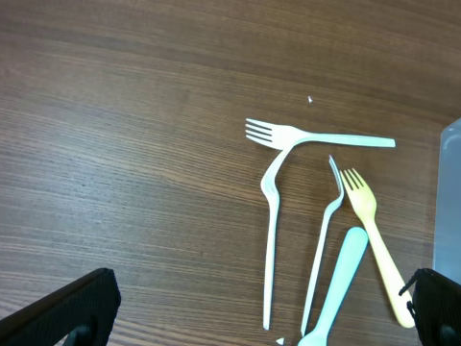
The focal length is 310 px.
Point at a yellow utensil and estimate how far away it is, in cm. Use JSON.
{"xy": [361, 197], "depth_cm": 31.4}
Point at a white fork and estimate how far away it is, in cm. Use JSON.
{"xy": [279, 137], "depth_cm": 32.4}
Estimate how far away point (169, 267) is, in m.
0.28
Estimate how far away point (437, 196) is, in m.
0.33
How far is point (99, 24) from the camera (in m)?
0.33
